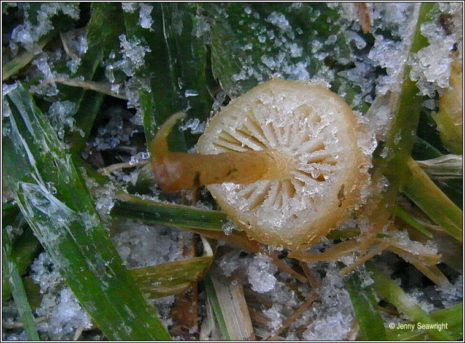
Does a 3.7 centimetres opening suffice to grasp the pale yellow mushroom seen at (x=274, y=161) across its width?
Yes
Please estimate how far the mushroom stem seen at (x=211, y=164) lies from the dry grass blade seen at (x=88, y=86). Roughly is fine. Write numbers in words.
Three centimetres
